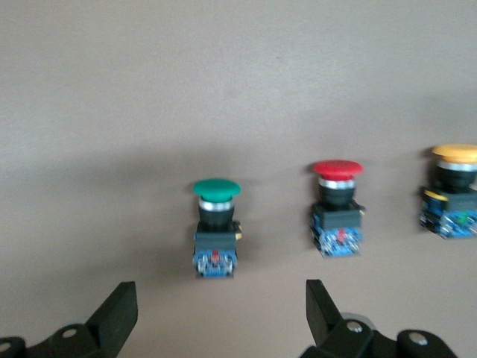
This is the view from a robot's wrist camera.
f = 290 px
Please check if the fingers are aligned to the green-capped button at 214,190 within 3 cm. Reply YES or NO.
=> NO
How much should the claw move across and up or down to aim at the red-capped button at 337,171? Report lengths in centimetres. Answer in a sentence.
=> Centering the claw on the red-capped button at 337,171 means moving it 8.5 cm right and 6.0 cm up.
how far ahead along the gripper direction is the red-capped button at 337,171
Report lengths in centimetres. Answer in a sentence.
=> The approach-axis offset between the TCP and the red-capped button at 337,171 is 6.2 cm.
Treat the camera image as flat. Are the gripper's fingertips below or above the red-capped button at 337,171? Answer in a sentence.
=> The gripper's fingertips appear below the red-capped button at 337,171 in the camera image.
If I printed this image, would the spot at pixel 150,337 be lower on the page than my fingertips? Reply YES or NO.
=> YES.
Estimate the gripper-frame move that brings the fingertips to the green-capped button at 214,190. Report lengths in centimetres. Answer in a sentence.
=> In the end effector's own frame, reaching the green-capped button at 214,190 takes a move of 0.8 cm left, 4.5 cm up and 6.1 cm forward.
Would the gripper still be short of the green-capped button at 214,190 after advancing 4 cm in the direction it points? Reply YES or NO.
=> YES
